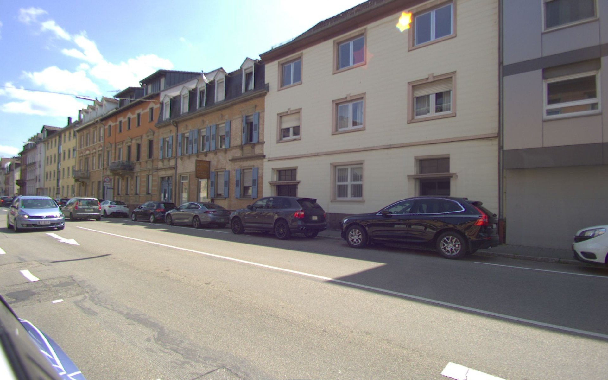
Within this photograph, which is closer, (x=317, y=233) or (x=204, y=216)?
(x=317, y=233)

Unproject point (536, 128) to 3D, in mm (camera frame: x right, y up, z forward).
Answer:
(7509, 1854, 9999)

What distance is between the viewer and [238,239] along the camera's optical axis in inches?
491

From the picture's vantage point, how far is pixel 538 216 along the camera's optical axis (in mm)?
10231

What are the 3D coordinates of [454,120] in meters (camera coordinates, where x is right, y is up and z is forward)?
(5.89, 2.53, 11.98)

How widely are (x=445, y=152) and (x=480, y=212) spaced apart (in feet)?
15.3

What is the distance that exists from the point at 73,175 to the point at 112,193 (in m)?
14.6

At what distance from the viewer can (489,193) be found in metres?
11.1

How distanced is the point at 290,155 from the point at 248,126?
499 cm

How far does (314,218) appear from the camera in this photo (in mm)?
12199

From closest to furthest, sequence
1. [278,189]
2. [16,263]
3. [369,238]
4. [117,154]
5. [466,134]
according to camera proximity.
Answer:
1. [16,263]
2. [369,238]
3. [466,134]
4. [278,189]
5. [117,154]

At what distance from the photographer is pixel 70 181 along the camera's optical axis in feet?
156

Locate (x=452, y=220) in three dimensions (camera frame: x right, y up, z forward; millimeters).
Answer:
(4039, -799, 8318)

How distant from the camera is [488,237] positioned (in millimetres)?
7890

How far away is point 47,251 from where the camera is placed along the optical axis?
904 centimetres

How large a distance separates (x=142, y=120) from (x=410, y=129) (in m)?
27.4

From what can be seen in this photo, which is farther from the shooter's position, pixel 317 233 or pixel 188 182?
pixel 188 182

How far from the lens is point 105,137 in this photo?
37.8 m

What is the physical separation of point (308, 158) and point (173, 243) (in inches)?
325

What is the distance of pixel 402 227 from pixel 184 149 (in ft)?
69.9

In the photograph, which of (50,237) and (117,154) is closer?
(50,237)

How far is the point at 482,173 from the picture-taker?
1132cm

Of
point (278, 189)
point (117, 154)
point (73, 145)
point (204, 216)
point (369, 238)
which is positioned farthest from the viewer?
point (73, 145)
